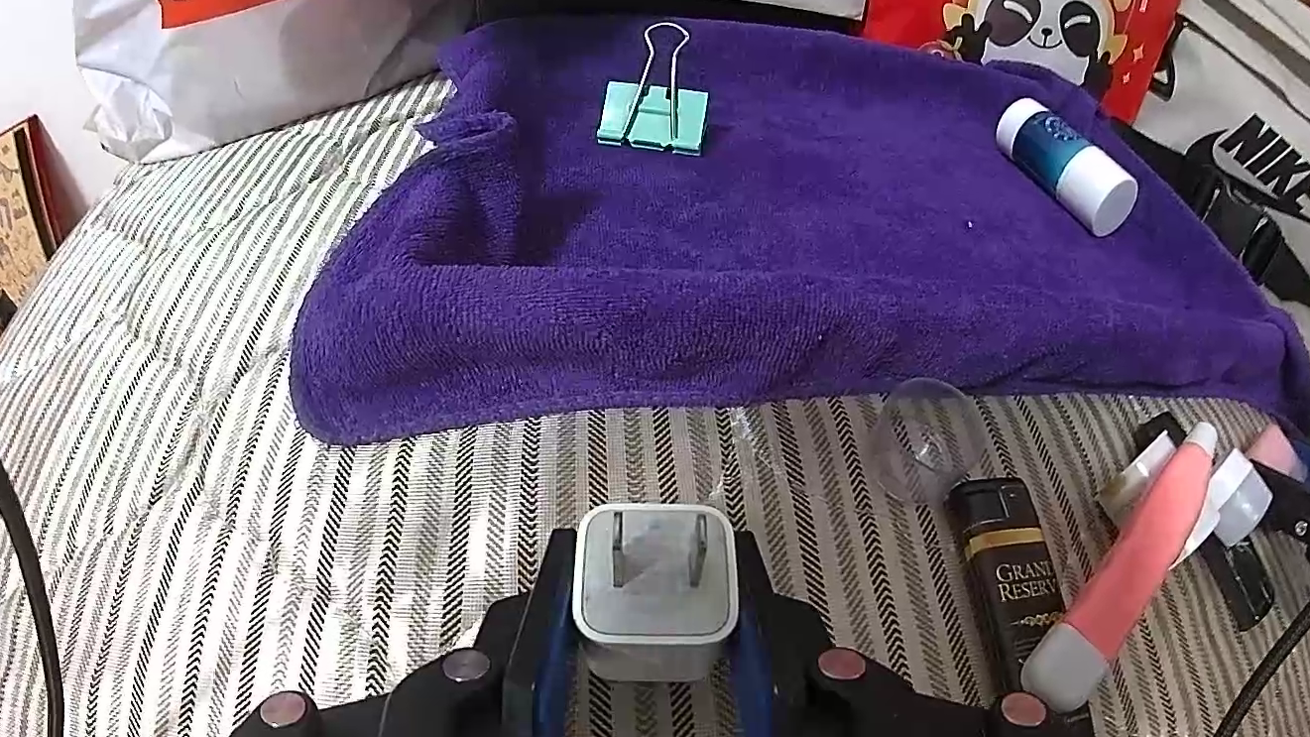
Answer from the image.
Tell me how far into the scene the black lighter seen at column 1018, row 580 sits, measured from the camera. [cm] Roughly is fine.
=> 12
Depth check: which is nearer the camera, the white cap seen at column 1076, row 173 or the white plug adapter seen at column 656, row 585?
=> white plug adapter
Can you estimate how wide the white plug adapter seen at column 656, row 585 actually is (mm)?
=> 27
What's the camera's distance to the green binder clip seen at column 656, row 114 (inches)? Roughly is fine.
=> 9
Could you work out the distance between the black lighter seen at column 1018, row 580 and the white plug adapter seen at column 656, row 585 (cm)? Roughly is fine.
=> 9
